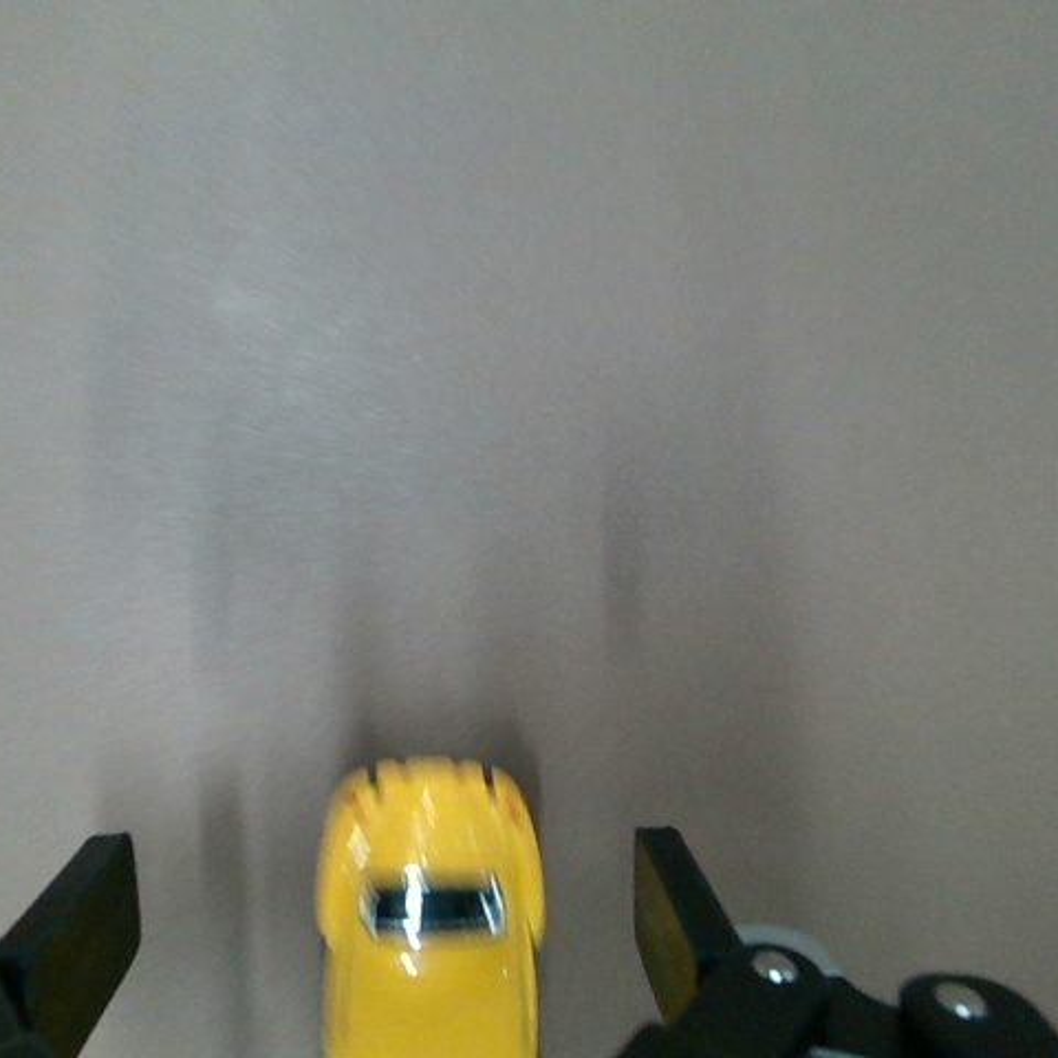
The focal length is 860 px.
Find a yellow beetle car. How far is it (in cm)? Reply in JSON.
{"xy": [428, 909], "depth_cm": 15.0}
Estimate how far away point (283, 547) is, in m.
0.19
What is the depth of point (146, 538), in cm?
19.3
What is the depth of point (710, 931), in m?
0.12
